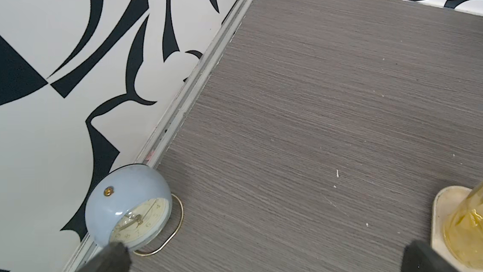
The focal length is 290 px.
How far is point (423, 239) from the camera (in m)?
0.334
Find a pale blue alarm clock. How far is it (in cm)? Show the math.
Location: (129, 206)
Endpoints: (106, 176), (150, 241)
Span in the image = sqrt((150 - 106)**2 + (241 - 176)**2) = 78 px
Actual span ~ 8.5 cm
Depth = focal length * actual span / span in the image = 290 * 8.5 / 78 = 31.6 cm
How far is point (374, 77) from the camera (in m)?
0.466
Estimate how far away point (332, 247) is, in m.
0.336
